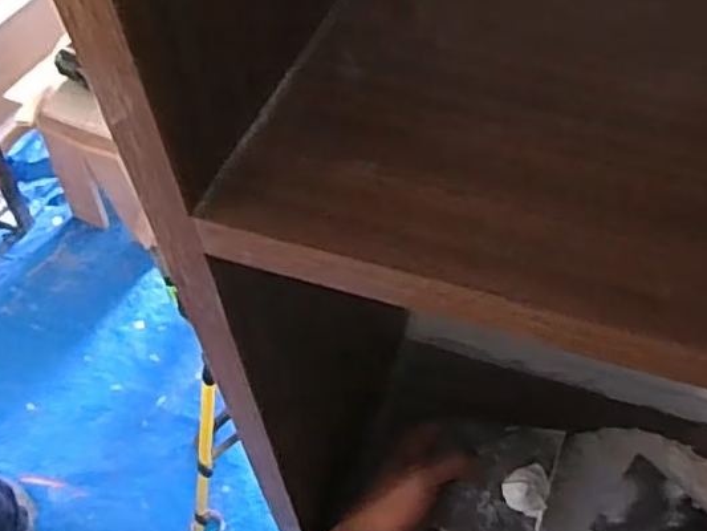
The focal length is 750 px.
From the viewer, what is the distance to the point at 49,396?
224.3 cm

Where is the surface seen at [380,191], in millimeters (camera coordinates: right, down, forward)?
(11, -27, 284)

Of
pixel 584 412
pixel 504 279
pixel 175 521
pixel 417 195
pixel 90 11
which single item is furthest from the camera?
pixel 175 521

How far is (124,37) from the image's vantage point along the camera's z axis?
0.22 metres

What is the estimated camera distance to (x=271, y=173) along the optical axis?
28.9 cm

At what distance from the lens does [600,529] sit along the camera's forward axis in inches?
22.46

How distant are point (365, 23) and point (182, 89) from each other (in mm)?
121

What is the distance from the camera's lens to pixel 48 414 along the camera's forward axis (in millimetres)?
2229

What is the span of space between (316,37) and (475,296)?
151mm

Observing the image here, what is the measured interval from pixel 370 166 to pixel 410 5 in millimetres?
108

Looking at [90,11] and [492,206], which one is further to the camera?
[492,206]

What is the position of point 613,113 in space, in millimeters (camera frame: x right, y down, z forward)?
(110, -64, 307)

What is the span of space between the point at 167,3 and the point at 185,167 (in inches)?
2.14

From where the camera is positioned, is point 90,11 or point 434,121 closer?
point 90,11

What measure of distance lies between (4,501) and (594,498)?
1604 millimetres

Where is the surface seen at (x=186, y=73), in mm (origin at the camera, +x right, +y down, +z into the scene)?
(-53, -62, 258)

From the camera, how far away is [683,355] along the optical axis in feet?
0.76

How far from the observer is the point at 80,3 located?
0.22m

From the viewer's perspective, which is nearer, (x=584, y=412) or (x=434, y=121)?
(x=434, y=121)

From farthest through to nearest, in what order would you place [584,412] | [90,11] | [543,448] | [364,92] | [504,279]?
1. [584,412]
2. [543,448]
3. [364,92]
4. [504,279]
5. [90,11]

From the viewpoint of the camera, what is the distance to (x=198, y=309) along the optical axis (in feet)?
1.08

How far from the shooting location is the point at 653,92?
1.030 feet

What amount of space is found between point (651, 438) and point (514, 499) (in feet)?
0.53
